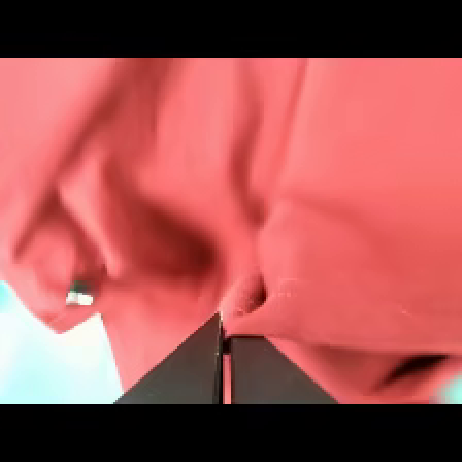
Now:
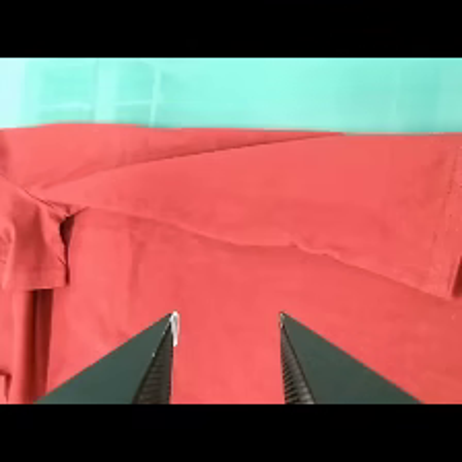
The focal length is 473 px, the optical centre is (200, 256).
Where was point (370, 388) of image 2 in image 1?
on the gripper
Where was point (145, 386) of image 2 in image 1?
on the gripper
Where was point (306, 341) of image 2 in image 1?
on the gripper
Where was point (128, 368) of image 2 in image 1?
on the gripper
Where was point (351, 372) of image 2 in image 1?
on the gripper
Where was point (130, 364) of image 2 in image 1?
on the gripper
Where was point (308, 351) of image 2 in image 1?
on the gripper
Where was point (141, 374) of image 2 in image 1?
on the gripper
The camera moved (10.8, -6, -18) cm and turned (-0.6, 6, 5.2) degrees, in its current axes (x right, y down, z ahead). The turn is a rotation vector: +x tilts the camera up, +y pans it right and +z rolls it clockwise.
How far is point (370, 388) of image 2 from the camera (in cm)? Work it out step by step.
Same point in image 1: it moves with the camera, so can't triangulate
Depth by eye ≈ 11.3 cm
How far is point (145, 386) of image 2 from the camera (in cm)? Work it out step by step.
Same point in image 1: it moves with the camera, so can't triangulate
Depth by eye ≈ 12.2 cm
